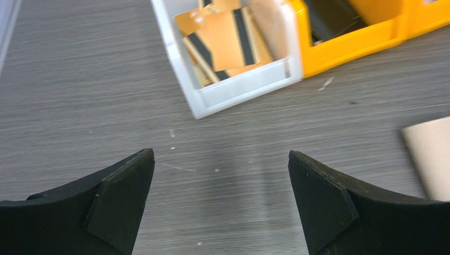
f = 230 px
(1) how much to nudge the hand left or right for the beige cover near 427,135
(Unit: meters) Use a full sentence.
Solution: The off-center distance of the beige cover near 427,135 from the gripper centerline is 0.195 meters to the right.
